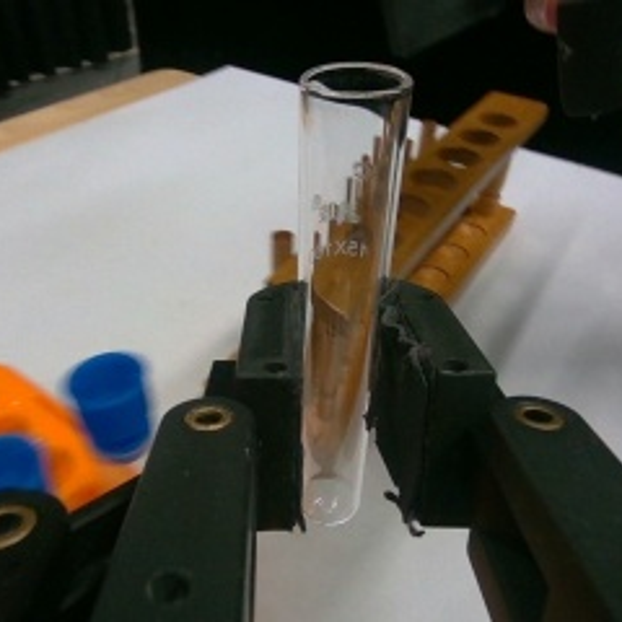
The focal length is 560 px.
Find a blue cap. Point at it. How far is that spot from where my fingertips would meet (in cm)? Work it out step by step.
Where the fingertips would meet: at (339, 344), depth ~ 11.2 cm
Blue cap: at (107, 390), depth ~ 11.0 cm
Ahead = object depth - fingertip depth = 11.0 - 11.2 = -0.2 cm
Right of the fingertips ~ -4.6 cm
Down from the fingertips ~ 0.9 cm
Distance = sqrt(ahead**2 + right**2 + down**2) = sqrt((-0.2)**2 + (-4.6)**2 + 0.9**2) = 4.7 cm
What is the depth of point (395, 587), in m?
0.199
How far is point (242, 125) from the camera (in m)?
0.505
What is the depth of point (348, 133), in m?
0.068
